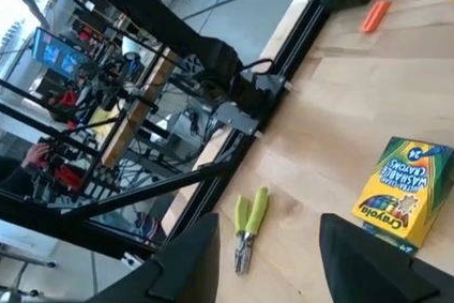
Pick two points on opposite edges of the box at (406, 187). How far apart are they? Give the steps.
Real size ≈ 7.6 cm
Endpoints: (374, 170), (441, 206)
Size in pixels = √((441 - 374)² + (206 - 170)²) = 76 px
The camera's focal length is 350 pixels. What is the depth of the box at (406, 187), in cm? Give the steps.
Depth = focal length · real size / size in pixels = 350 · 7.6 / 76 = 35.0 cm
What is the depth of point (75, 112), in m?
2.662
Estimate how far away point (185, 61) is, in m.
0.584
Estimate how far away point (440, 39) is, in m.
0.426
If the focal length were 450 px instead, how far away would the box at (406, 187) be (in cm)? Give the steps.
Depth = focal length · real size / size in pixels = 450 · 7.6 / 76 = 45.0 cm
